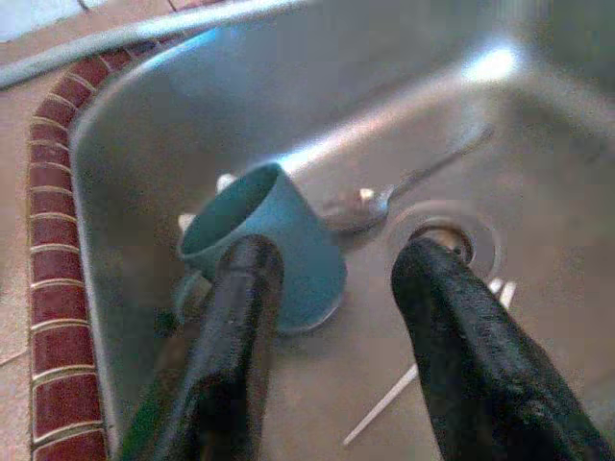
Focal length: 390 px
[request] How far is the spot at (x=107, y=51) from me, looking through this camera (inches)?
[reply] Close to 9.2 inches.
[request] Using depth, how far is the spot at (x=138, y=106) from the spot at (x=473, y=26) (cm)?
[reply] ~28.3 centimeters
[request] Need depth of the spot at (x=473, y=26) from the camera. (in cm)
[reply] Somewhere near 33.3 centimeters.
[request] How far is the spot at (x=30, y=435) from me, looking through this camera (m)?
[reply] Around 0.109 meters.
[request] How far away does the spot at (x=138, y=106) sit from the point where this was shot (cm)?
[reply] 23.4 centimeters, roughly.
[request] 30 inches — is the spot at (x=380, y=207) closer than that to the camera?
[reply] yes
